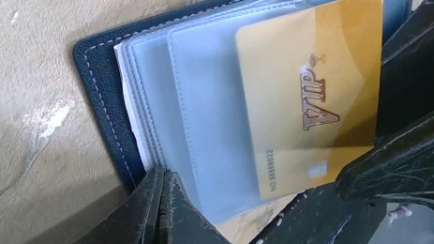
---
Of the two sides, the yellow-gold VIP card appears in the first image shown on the right.
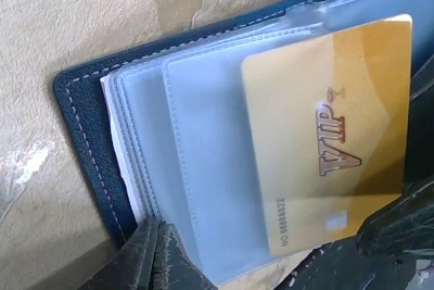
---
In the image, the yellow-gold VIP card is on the right.
